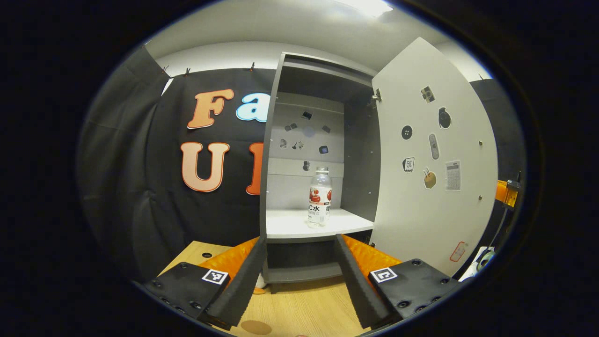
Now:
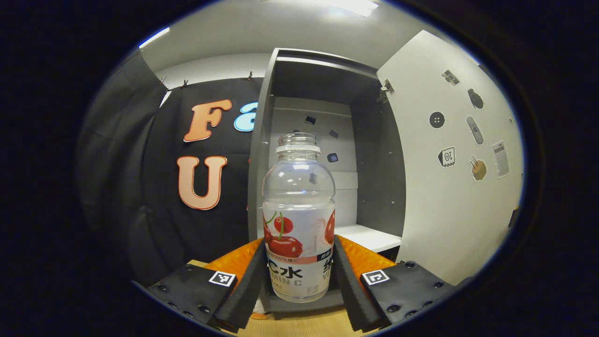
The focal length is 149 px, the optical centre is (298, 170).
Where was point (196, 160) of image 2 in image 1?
[200, 146]
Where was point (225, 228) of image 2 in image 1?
[226, 208]
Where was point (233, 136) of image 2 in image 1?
[235, 125]
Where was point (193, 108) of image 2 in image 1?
[196, 97]
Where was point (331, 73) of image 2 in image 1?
[330, 78]
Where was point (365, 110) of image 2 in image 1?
[356, 111]
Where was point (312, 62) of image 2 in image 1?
[315, 69]
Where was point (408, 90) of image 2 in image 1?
[395, 103]
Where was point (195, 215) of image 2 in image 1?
[197, 197]
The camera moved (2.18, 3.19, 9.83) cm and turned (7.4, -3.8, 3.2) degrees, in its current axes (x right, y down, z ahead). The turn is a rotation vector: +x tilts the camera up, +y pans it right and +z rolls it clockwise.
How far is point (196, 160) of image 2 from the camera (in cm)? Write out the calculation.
Match in image 1: (200, 146)
Lens distortion: too large to triangulate
Depth by eye ≈ 64.3 cm
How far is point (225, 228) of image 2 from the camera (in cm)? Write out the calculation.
Match in image 1: (226, 208)
Lens distortion: too large to triangulate
Depth by eye ≈ 60.5 cm
